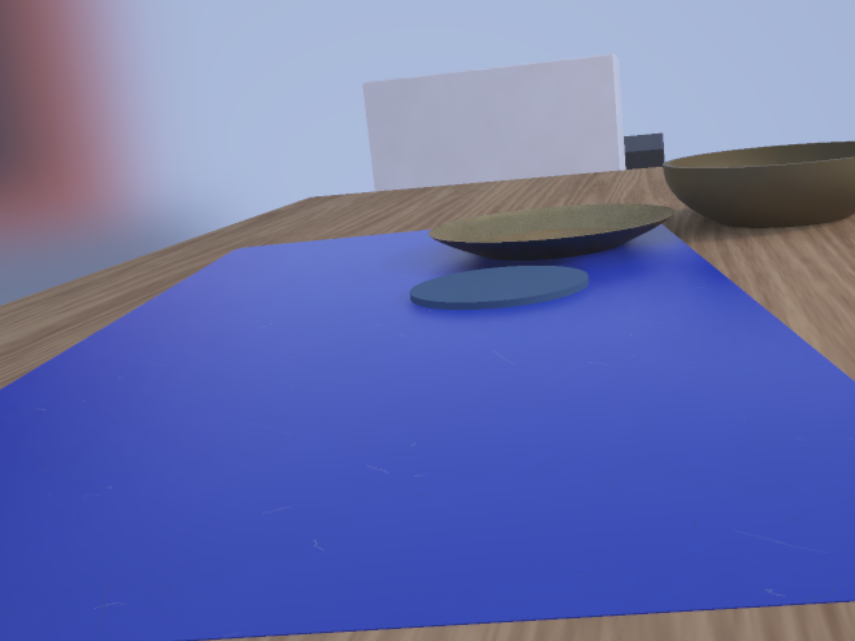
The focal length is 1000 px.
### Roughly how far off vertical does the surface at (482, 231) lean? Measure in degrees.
Approx. 64 degrees

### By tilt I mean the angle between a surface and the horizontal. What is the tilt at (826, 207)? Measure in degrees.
Approx. 39 degrees

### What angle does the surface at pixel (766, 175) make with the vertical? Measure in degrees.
Approx. 8 degrees

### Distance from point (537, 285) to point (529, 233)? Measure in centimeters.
Approx. 20 centimetres

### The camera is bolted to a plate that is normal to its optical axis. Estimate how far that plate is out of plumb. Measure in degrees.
Approx. 12 degrees

